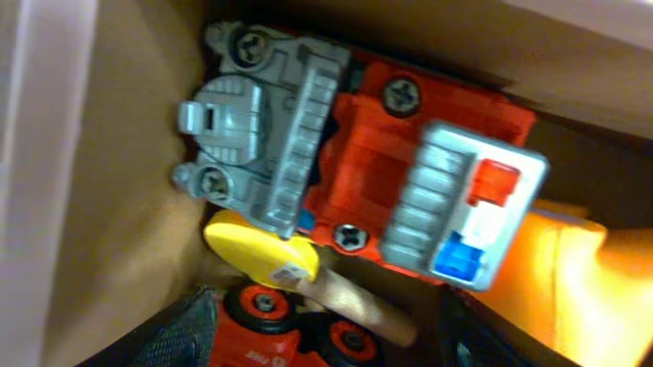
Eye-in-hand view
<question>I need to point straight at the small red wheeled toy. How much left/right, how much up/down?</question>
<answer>left 2cm and down 4cm</answer>
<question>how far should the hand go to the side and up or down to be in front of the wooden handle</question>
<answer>right 1cm and down 4cm</answer>
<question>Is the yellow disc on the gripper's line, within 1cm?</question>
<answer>no</answer>
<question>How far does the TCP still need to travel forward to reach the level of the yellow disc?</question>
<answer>4cm</answer>
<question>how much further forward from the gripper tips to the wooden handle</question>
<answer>4cm</answer>
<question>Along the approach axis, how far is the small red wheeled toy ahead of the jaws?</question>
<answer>3cm</answer>
